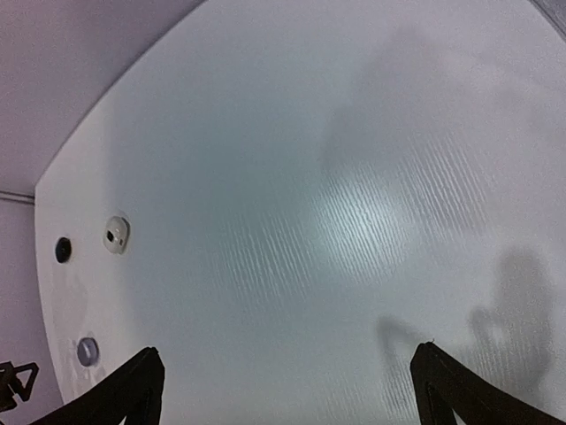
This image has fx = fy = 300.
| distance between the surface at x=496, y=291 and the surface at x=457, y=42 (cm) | 23.3 |
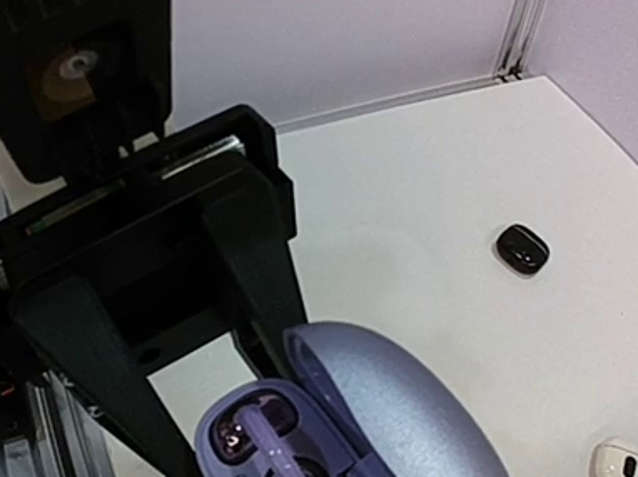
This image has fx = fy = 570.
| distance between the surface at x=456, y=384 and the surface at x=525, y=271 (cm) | 14.6 |
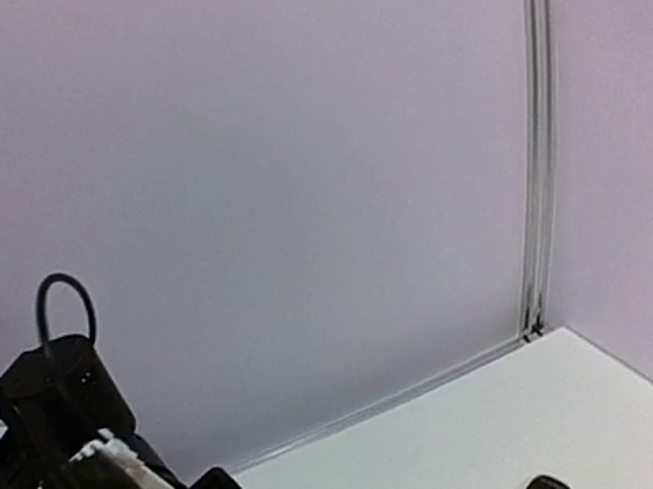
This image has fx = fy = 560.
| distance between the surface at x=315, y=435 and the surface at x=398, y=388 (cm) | 15.1 |
